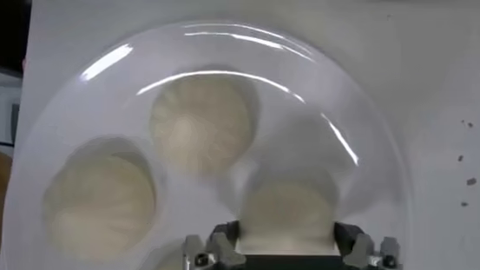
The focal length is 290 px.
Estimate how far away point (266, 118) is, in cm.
24.5
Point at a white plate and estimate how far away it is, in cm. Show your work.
Location: (322, 128)
Endpoints: (6, 207), (376, 111)
Size in pixels = √((376 − 6)² + (207 − 111)²) = 382 px
Actual size ≈ 32.9 cm
Depth = focal length × actual size / size in pixels = 290 × 32.9 / 382 = 25.0 cm
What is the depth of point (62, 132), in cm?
23.4
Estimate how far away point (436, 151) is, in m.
0.25
